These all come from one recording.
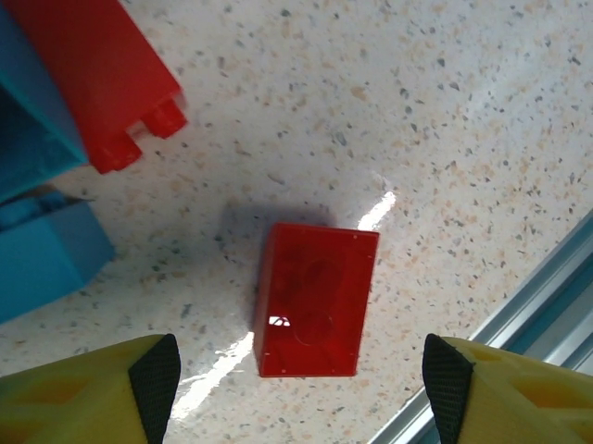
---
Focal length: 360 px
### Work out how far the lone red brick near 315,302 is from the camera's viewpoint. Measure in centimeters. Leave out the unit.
11.2

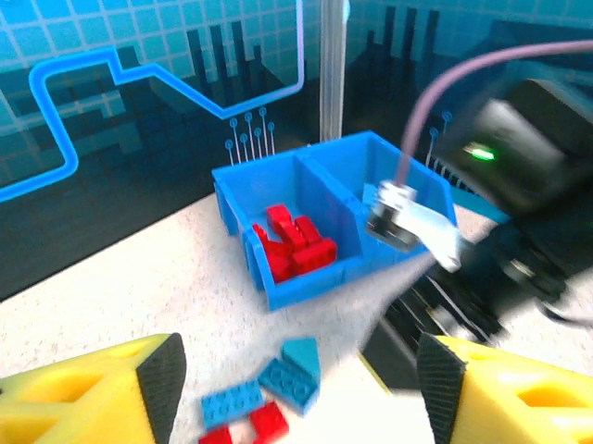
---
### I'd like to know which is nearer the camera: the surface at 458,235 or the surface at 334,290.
surface at 458,235

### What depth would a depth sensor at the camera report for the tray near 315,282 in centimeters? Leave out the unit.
46.7

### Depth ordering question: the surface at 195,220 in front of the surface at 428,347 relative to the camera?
Nope

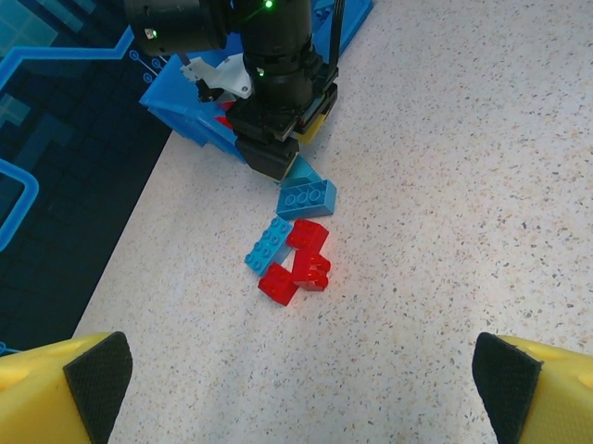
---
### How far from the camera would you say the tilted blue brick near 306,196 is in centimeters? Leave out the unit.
38.4

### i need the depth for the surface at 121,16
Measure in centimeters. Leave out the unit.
63.6

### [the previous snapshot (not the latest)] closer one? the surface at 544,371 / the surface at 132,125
surface at 544,371

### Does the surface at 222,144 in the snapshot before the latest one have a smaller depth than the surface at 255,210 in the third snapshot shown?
Nope

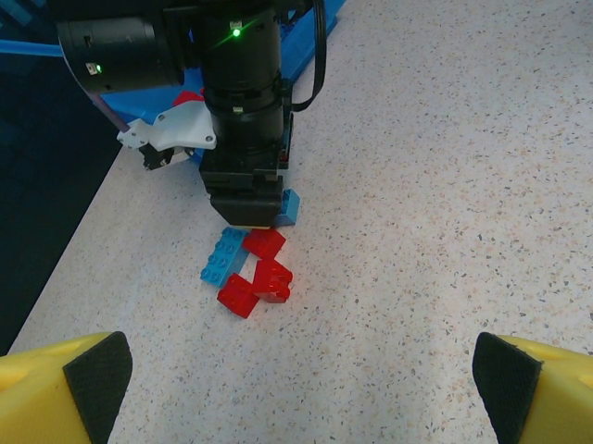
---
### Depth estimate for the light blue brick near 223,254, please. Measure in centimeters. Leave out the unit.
37.9

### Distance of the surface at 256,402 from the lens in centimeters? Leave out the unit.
30.4

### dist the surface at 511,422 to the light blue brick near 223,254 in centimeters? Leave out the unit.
32.5

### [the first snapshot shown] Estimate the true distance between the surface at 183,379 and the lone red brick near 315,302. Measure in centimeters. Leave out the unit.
5.8

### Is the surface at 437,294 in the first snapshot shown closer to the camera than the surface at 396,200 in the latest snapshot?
Yep

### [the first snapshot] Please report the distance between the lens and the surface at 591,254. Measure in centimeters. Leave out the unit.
17.4

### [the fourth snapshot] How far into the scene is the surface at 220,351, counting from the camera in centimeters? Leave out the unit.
34.6

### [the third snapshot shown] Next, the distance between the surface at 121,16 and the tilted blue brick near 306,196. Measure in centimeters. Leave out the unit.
53.1

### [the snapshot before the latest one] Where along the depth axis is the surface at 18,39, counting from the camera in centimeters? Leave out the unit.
52.3

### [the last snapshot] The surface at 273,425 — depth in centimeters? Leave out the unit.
28.8

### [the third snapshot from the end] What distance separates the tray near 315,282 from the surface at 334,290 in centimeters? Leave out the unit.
6.5

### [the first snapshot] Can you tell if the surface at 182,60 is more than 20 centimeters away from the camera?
Nope

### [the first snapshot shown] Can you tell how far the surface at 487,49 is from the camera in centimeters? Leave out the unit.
13.2

